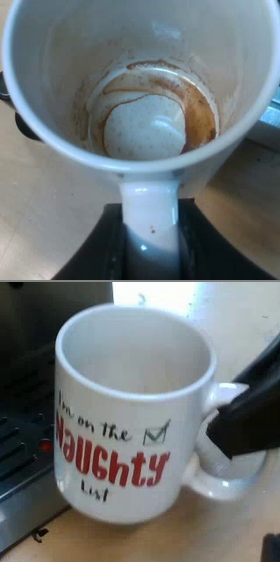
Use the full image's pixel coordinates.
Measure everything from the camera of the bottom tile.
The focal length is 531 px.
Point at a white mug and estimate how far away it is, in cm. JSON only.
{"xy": [130, 414], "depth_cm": 24.6}
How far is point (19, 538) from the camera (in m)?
0.424
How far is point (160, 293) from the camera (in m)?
0.642
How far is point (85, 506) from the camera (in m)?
0.309
